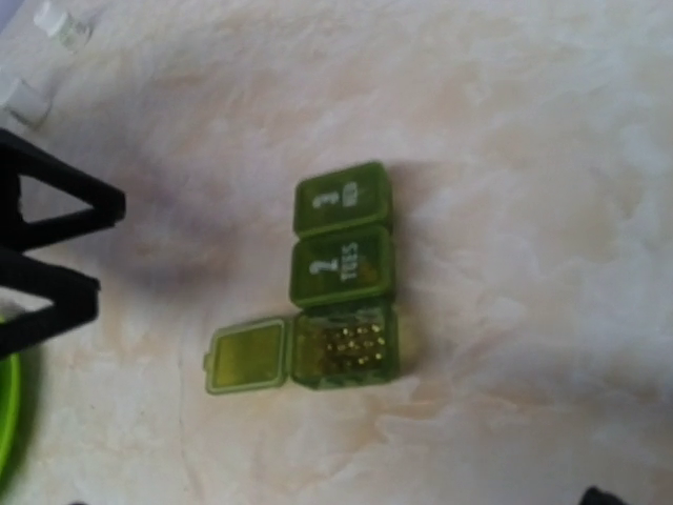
Operator: Pixel 504,429 from pixel 469,378, distance in millimeters?
Robot: 22
Operator: How far is pixel 496,384 away from pixel 433,447 in millimeters?
Robot: 31
Operator: From where the camera stands, is pixel 433,447 or pixel 619,442 closer?
Robot: pixel 619,442
Operator: In this picture, how far from the camera is pixel 498,68 in millimeters?
Robot: 236
Operator: How far apart are pixel 255,302 and pixel 498,68 in real space, point to point in millimeters?
Robot: 156
Operator: What's the camera's distance to pixel 496,384 in millimeters?
Robot: 178
